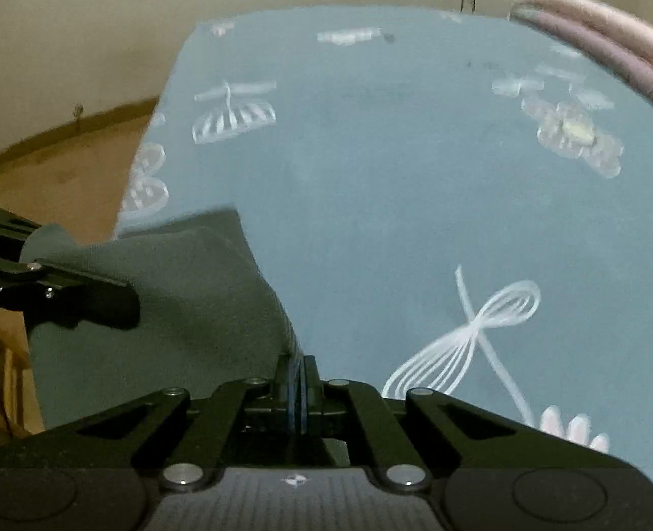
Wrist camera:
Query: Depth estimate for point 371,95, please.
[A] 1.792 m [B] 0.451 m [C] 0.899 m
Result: [B]
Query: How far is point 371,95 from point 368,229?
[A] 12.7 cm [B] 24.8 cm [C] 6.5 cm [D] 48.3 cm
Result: [B]
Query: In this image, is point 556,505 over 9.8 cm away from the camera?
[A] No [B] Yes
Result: [A]
